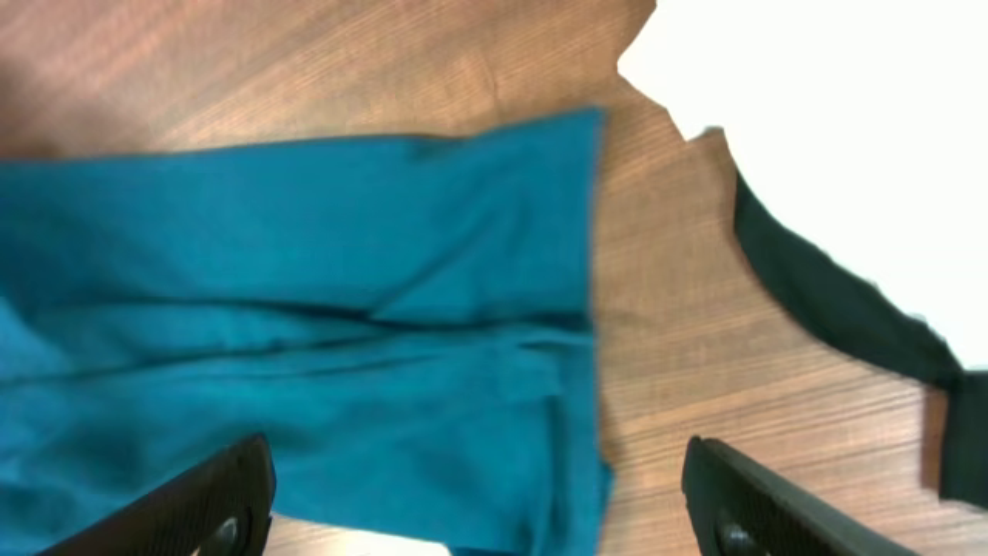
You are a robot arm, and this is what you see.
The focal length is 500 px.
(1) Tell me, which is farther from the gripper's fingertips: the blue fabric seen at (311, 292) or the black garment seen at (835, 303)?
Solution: the blue fabric
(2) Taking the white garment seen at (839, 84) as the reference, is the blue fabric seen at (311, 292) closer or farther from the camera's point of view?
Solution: farther
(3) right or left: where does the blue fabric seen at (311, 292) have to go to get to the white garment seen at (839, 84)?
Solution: right
